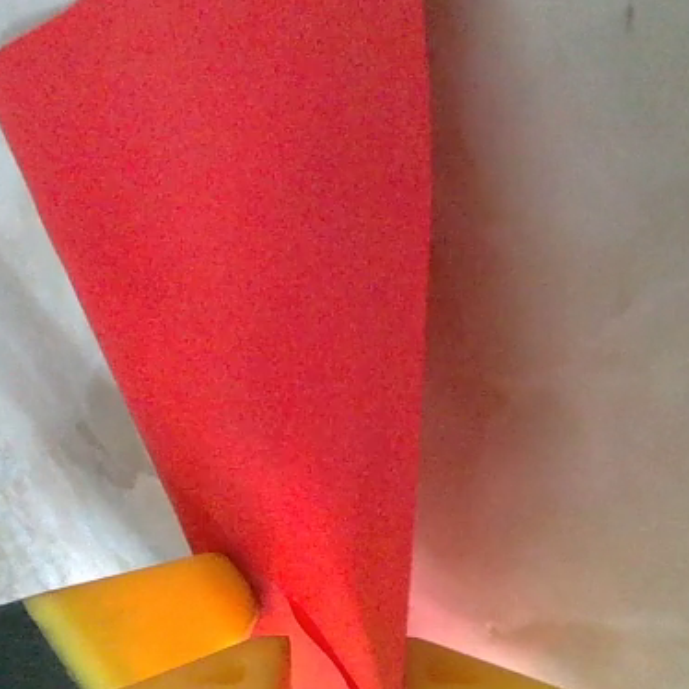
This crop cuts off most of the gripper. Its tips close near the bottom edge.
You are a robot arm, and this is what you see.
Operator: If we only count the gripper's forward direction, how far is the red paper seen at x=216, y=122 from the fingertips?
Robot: 2.4 cm
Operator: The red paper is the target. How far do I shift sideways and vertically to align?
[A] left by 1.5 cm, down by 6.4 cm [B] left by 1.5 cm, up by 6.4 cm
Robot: [B] left by 1.5 cm, up by 6.4 cm
